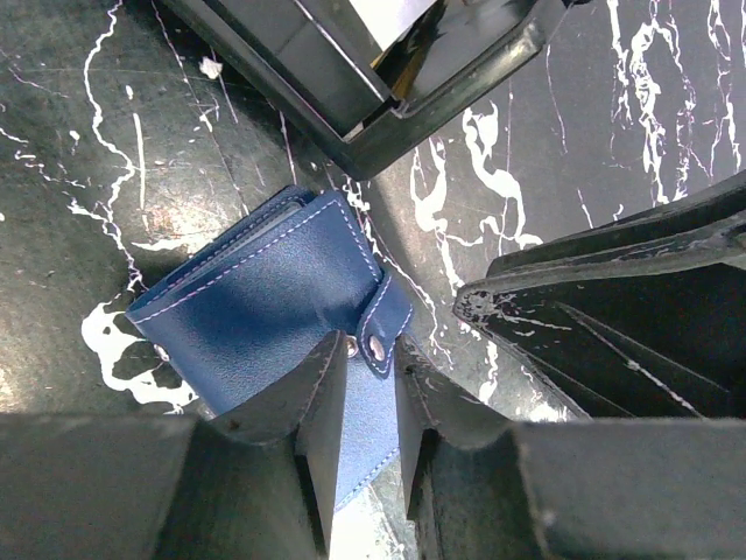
the black tray at (466, 95) horizontal side vs hand = right
fingers to the black tray at (466, 95) forward along the gripper's axis = 38 millimeters
lateral correction for the holder at (262, 308) = left 34 millimeters
the holder at (262, 308) along-axis distance ahead of gripper = 7 millimeters
